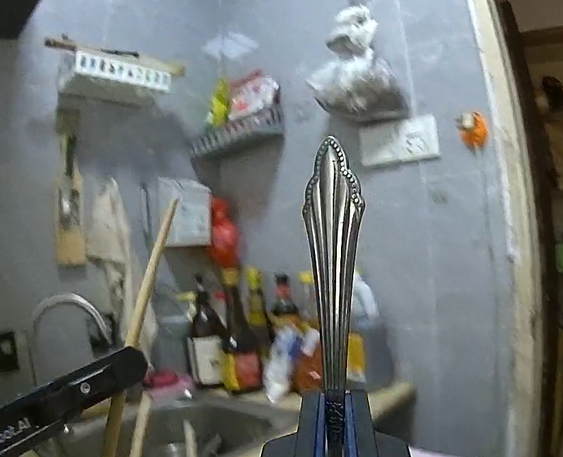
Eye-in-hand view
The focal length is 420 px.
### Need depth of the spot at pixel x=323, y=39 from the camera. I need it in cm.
98 centimeters

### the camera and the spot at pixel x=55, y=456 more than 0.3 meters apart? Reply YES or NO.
YES

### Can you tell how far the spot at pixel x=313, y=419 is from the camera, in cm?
10 centimeters

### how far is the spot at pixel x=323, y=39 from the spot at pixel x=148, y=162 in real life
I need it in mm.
527 millimeters

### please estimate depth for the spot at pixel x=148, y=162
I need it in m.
1.02 meters

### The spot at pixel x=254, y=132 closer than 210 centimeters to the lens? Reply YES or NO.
YES

